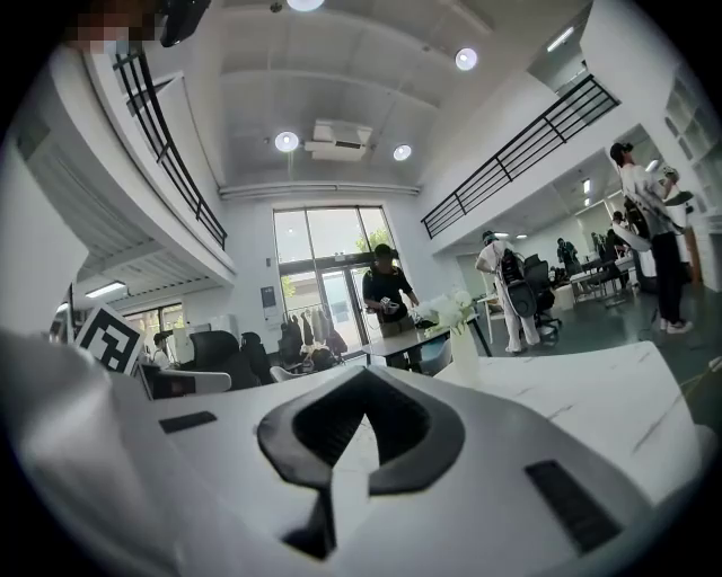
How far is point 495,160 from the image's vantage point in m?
2.88

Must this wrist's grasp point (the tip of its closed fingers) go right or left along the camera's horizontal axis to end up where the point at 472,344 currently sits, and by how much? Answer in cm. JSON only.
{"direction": "right", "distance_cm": 30.9}

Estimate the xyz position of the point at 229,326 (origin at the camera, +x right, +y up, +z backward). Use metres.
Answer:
(-2.726, -0.815, -2.840)

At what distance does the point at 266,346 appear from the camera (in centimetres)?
326.5

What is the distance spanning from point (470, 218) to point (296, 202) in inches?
189.76

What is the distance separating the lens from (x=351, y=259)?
479.8cm

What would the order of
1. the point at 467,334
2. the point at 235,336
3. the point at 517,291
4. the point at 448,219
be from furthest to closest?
the point at 448,219 → the point at 235,336 → the point at 517,291 → the point at 467,334

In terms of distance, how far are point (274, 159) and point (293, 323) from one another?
462.7cm

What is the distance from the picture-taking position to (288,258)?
4213 mm

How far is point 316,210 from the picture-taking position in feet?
16.06

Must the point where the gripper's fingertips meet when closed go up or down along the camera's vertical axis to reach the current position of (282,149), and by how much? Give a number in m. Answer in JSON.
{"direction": "up", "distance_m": 3.146}

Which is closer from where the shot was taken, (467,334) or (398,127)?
(467,334)

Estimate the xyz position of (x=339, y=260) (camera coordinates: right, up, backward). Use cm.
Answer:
(-74.0, 69.0, -466.5)

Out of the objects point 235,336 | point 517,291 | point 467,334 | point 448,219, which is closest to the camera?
point 467,334

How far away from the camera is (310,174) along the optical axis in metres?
4.44

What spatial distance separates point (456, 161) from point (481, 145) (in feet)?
2.85

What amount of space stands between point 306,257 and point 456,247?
5.20 meters

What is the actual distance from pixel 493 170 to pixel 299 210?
531.5 cm

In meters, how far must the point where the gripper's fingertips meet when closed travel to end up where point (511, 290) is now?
2.35

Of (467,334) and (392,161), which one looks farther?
(392,161)

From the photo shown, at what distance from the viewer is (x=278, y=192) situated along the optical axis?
3943mm

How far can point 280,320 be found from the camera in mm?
3515

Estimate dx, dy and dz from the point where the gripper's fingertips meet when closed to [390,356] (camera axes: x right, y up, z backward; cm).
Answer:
(19.4, -47.5, -109.7)

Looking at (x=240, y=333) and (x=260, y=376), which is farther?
(x=240, y=333)

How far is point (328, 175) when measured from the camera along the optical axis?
462.5 centimetres

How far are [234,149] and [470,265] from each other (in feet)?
28.25

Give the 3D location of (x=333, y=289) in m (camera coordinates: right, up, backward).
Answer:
(-0.863, -0.091, -4.500)
